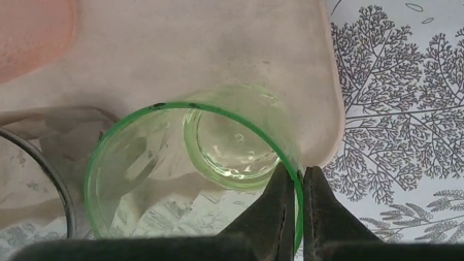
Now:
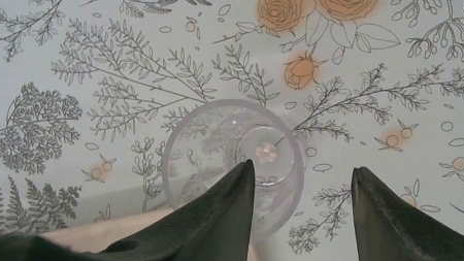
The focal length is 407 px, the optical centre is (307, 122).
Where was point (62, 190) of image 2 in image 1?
out of view
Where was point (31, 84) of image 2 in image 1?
out of view
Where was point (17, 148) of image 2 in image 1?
out of view
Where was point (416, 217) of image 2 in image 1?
on the gripper
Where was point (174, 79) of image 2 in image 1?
out of view
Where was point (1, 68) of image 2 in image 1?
out of view
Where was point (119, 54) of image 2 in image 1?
out of view
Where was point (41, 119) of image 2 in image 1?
out of view
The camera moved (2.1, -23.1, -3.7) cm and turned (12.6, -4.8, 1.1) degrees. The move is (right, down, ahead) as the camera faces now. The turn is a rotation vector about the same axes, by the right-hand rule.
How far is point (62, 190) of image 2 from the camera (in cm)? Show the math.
Match in image 1: out of view, so can't triangulate
Depth ≈ 26.4 cm
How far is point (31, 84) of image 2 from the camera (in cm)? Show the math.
Match in image 1: out of view, so can't triangulate
Depth ≈ 26.5 cm
